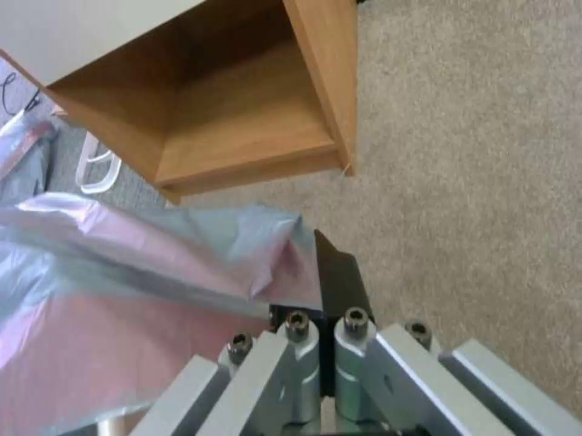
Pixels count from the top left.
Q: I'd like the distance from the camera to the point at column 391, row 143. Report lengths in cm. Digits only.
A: 48.4
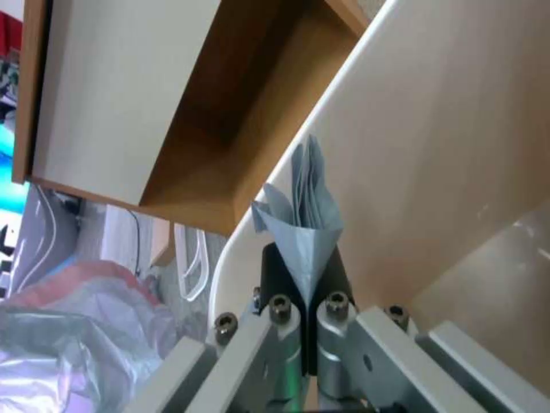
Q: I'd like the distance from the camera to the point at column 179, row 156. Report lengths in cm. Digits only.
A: 60.9
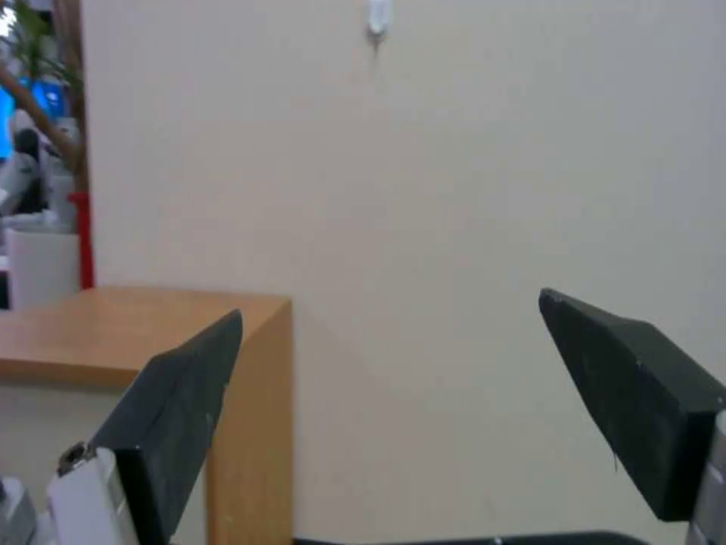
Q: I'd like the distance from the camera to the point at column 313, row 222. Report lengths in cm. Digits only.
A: 70.4
